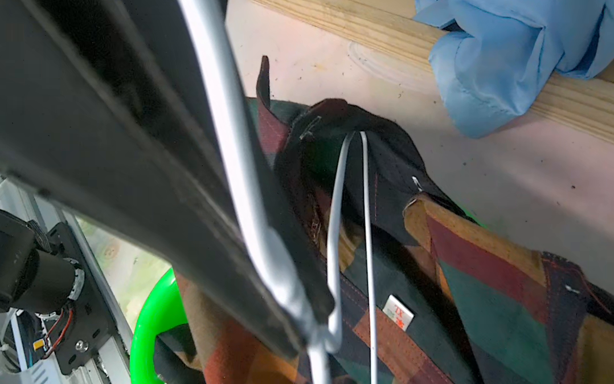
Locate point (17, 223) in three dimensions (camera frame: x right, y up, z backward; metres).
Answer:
(-0.313, -0.031, -0.430)

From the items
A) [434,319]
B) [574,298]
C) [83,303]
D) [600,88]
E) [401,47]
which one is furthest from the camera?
[83,303]

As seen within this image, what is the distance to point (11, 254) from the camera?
40.8 cm

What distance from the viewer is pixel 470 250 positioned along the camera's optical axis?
8.79 inches

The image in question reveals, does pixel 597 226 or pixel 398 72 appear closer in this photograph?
pixel 597 226

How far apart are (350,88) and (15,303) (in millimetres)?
442

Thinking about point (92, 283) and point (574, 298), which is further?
point (92, 283)

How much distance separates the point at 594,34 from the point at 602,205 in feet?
0.456

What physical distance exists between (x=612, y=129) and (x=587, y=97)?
3.7 cm

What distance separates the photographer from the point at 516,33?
12.33 inches

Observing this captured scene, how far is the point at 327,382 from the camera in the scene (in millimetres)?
84

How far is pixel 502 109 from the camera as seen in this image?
0.338 meters

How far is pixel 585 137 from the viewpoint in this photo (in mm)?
349

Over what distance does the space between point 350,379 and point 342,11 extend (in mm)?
451

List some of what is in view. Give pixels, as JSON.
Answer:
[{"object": "white wire hanger", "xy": [230, 89]}]

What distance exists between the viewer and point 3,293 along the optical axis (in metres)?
0.397

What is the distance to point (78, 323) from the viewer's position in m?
0.462

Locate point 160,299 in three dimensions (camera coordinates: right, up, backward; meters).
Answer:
(-0.120, -0.083, -0.326)
